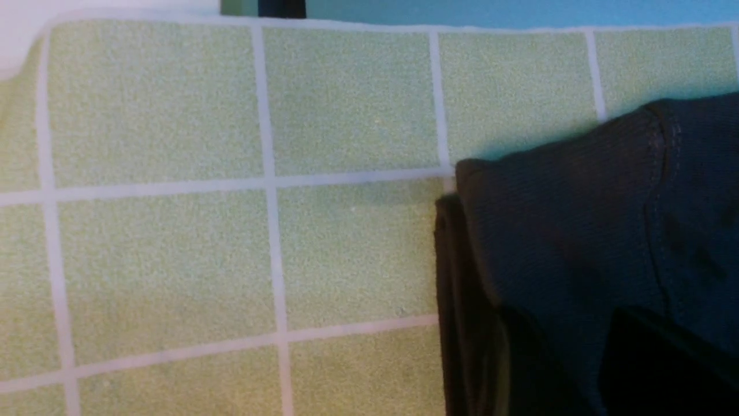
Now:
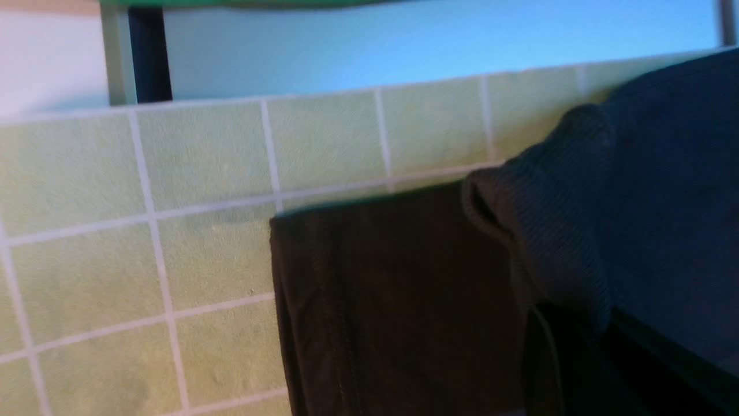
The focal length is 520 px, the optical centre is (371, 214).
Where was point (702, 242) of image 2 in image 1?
out of view
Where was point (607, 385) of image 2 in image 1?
on the gripper
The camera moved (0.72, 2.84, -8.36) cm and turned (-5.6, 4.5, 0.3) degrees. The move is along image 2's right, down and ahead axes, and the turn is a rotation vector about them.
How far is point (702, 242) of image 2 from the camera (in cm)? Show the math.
Same point in image 1: out of view, so can't triangulate
Estimated depth ≈ 23.5 cm
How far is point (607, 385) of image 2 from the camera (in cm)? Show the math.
Same point in image 1: it moves with the camera, so can't triangulate
Estimated depth ≈ 8.7 cm
